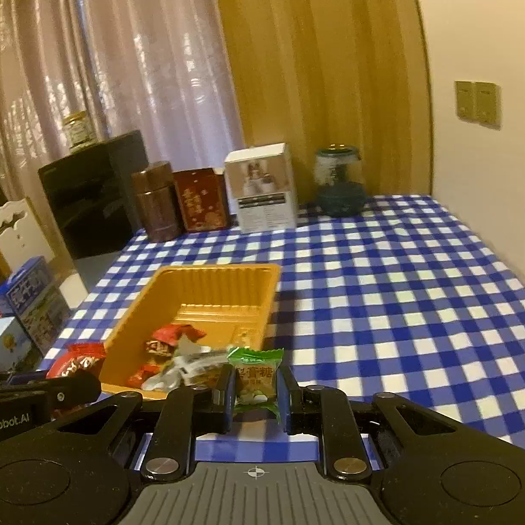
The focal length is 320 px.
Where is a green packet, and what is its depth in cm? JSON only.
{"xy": [255, 366], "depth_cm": 13.8}
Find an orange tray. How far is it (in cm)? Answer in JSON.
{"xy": [226, 300], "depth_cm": 53.2}
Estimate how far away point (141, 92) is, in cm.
137.8
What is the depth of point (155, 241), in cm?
80.2
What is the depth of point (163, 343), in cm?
44.9
